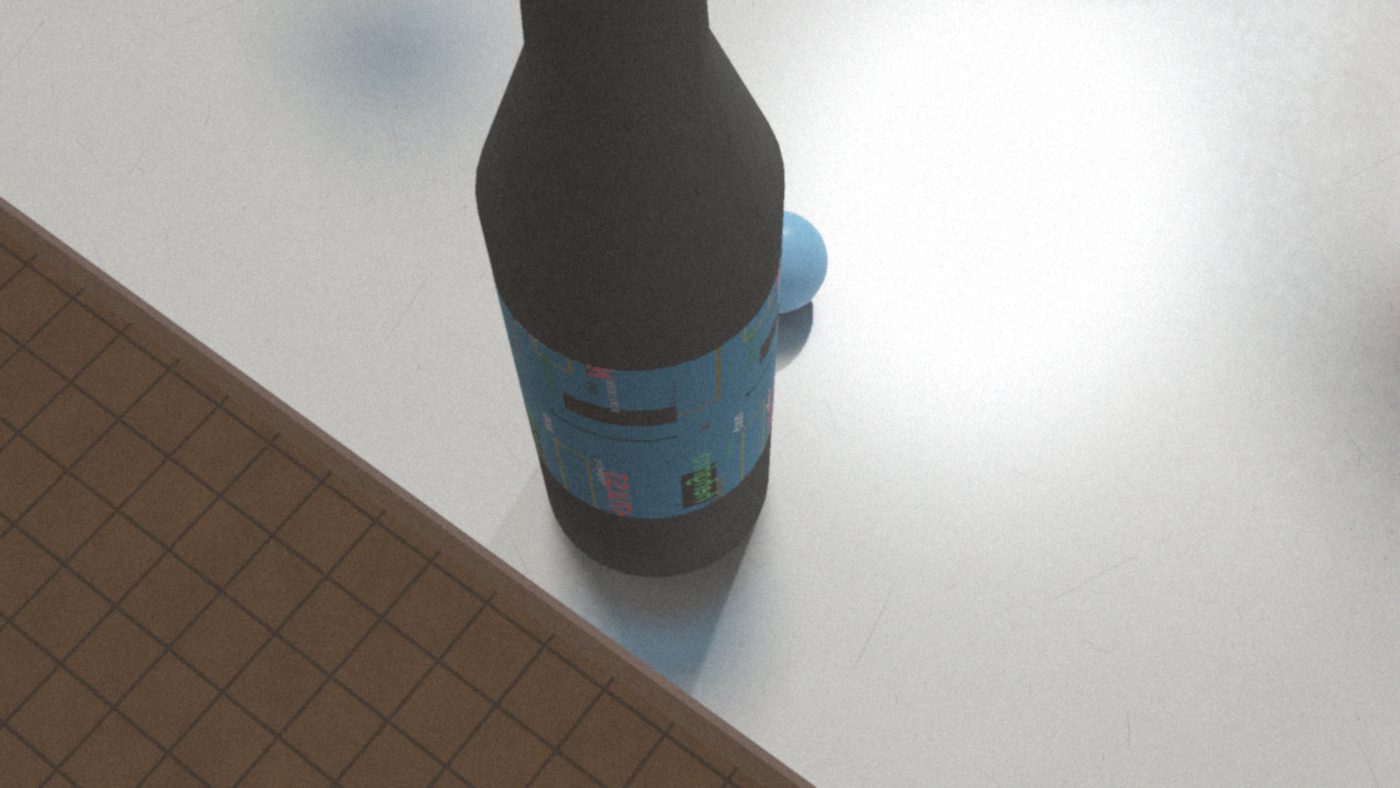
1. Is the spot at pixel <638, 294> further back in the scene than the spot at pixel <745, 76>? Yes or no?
no
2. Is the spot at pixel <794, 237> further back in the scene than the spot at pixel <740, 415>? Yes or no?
yes
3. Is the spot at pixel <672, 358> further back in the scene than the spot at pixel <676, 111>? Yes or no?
yes
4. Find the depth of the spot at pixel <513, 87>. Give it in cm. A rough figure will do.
29
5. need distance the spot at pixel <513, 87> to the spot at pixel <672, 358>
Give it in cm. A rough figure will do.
6
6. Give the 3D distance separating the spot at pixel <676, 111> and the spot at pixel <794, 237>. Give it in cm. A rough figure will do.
17
